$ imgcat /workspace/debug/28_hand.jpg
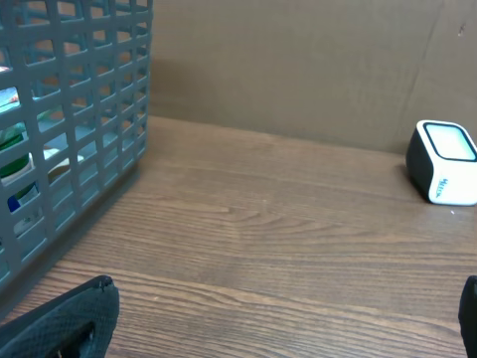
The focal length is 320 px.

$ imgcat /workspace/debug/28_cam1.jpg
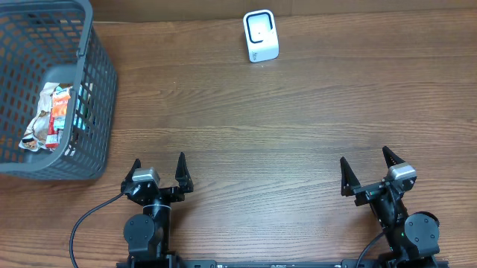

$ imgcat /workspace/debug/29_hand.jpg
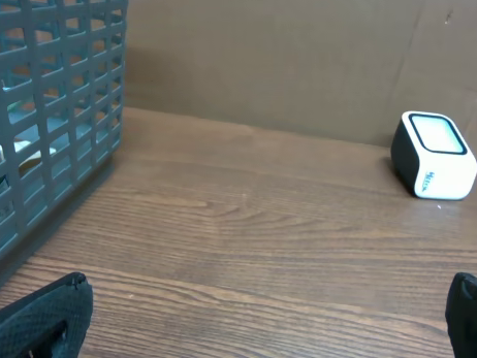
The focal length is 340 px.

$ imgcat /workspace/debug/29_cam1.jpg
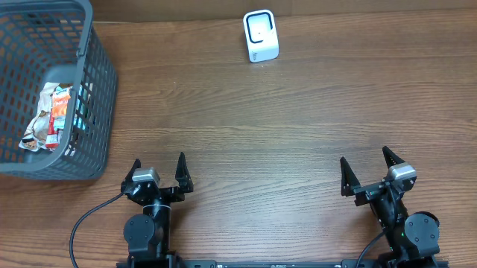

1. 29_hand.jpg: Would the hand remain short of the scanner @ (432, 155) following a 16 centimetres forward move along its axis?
Yes.
